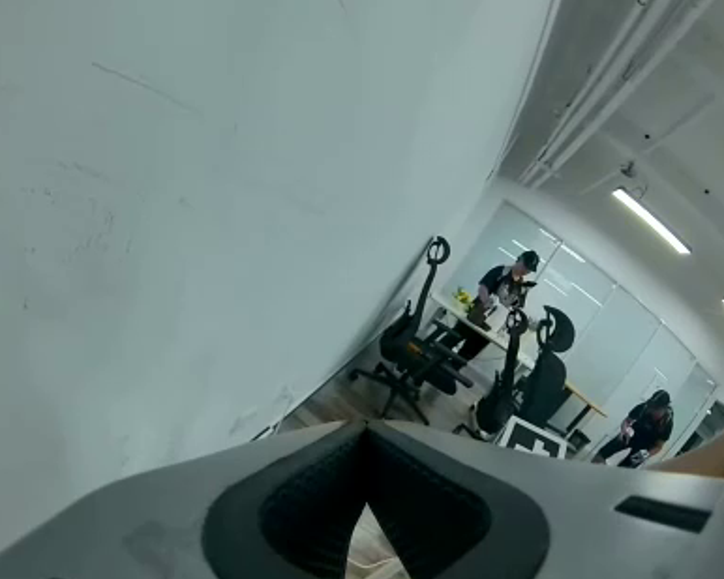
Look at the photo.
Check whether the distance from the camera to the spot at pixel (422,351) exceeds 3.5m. No
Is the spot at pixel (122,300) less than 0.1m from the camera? No
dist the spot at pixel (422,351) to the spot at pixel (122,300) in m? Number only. 1.83
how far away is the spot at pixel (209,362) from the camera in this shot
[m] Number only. 0.41
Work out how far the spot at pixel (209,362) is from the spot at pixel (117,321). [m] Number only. 0.21
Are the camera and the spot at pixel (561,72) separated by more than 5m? No
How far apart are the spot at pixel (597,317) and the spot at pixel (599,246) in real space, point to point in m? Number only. 1.03
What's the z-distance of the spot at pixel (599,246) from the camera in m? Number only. 3.34
